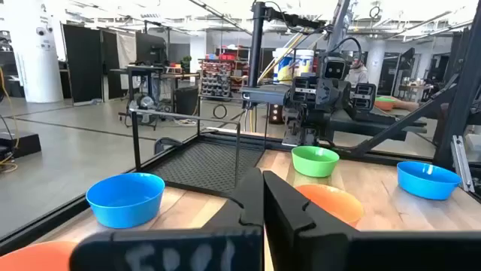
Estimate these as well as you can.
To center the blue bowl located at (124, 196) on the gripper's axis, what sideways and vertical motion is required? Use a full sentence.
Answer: Move the gripper 21.5 centimeters to the left and 18.3 centimeters down.
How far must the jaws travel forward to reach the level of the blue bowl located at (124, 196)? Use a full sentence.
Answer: The approach-axis offset between the TCP and the blue bowl located at (124, 196) is 26.1 centimeters.
